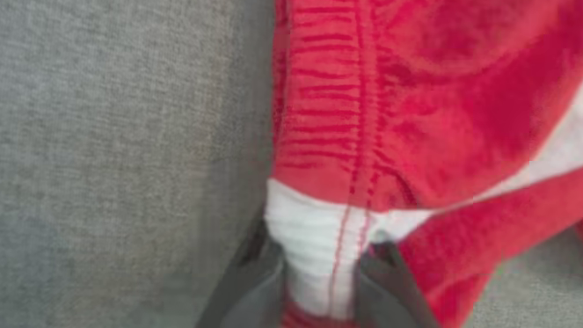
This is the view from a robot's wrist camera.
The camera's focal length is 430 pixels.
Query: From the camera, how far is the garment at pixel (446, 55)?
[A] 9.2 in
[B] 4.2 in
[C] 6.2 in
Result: B
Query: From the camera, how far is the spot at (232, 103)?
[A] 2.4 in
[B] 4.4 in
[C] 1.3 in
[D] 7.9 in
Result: B
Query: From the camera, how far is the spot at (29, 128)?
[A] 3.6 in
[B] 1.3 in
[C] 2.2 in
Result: A
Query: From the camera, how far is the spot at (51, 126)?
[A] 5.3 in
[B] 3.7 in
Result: B
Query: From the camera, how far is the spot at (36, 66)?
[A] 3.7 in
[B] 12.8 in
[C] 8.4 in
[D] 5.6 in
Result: A
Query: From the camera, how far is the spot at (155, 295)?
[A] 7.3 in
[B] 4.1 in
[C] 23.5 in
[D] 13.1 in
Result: B
